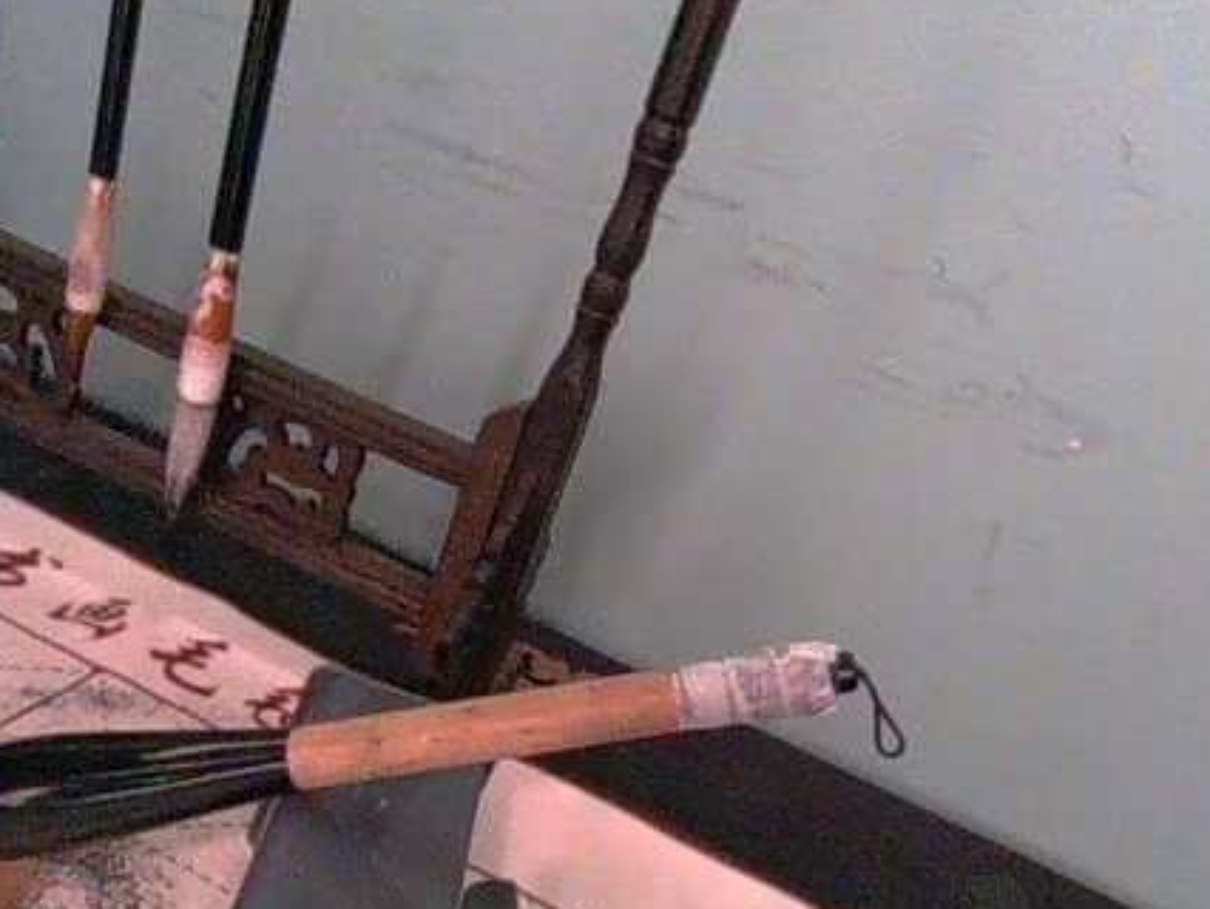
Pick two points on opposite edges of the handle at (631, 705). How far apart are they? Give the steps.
Real span ≈ 11.2 cm
Edge pixels: (289, 757), (831, 675)
Apparent span = sqrt((831 - 289)^2 + (757 - 675)^2) = 548 px
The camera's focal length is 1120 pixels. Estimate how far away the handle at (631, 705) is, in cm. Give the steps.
Depth = focal length * real span / apparent span = 1120 * 11.2 / 548 = 22.9 cm
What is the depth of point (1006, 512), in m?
0.399
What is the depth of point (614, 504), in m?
0.440
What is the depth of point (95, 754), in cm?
24.1
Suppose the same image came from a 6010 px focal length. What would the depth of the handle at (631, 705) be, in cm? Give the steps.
Depth = focal length * real span / apparent span = 6010 * 11.2 / 548 = 122.8 cm
